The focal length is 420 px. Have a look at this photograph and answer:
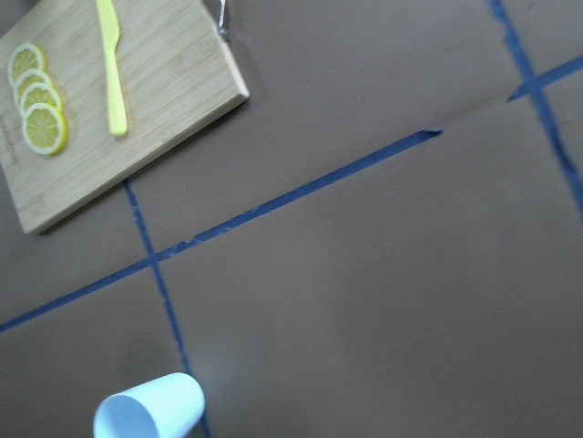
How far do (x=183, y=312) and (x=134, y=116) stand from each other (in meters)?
0.216

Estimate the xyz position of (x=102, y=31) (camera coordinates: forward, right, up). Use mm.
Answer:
(457, -207, 202)

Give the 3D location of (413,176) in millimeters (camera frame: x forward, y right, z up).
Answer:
(365, 104, 36)

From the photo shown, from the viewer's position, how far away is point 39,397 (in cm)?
53.2

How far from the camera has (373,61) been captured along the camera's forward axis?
376 mm

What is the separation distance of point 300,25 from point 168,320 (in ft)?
1.091

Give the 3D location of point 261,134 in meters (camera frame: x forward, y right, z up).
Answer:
(0.415, -0.030, 0.082)

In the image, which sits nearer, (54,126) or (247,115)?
(247,115)

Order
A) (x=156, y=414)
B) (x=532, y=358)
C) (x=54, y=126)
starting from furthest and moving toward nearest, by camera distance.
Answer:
(x=54, y=126), (x=156, y=414), (x=532, y=358)

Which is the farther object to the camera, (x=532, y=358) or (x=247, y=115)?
(x=247, y=115)

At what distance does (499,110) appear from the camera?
341 millimetres

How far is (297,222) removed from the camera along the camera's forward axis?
1.325 ft

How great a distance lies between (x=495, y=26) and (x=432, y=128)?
92mm

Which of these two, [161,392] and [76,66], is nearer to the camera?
[161,392]

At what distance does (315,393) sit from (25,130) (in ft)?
1.443

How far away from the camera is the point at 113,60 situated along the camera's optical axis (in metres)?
0.455

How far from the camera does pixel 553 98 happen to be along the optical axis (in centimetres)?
32.7

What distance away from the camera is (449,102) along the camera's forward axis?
1.161 feet

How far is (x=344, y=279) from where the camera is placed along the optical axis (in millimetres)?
389

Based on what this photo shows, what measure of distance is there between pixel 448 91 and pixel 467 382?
245mm

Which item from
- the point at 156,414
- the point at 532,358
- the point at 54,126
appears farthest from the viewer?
the point at 54,126

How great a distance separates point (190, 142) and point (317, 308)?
0.216 m

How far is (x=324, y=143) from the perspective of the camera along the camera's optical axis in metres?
0.393
